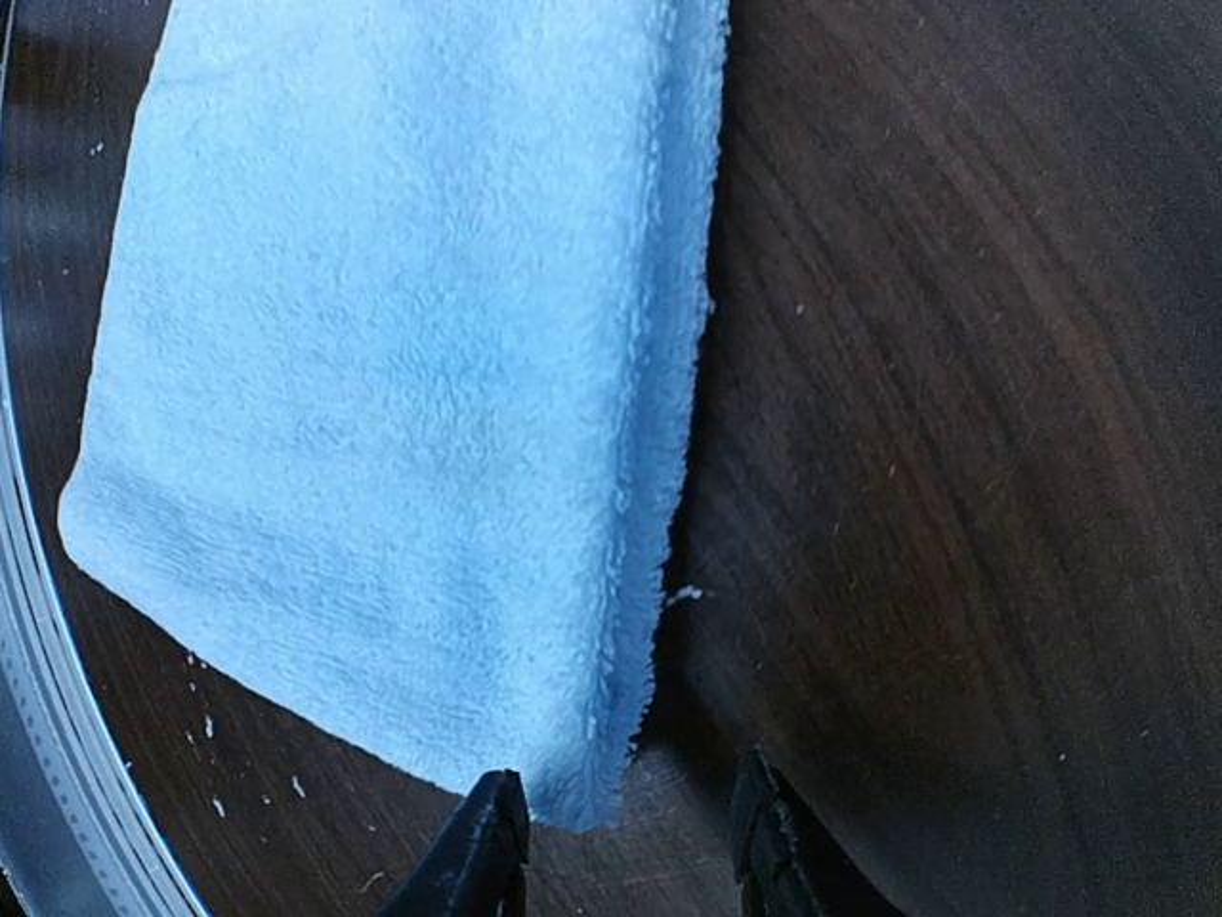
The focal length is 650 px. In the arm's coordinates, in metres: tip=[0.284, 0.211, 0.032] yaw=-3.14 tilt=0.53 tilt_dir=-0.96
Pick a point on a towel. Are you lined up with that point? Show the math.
Towel: pixel (401, 383)
Spot straight below the gripper: (665, 749)
Offset right in the picture ≈ -0.046 m
Offset up in the picture ≈ 0.068 m
Picture right, in the arm's axes = (cos(yaw), sin(yaw)) = (cos(-3.14), sin(-3.14)) = (-1.000, -0.002)
Picture up, in the arm's axes = (-sin(yaw), cos(yaw)) = (0.002, -1.000)
Move = offset right × picture right + offset up × picture up = -0.046 × (-1.000, -0.002) + 0.068 × (0.002, -1.000) = (0.046, -0.068) m
New position = tip + move = (0.284, 0.211) + (0.046, -0.068) = (0.330, 0.143) m
Length of the move = √(0.046² + (-0.068)²) = 0.082 m
Lined up (within 0.02 m)? 0.082 ≥ 0.02, so no
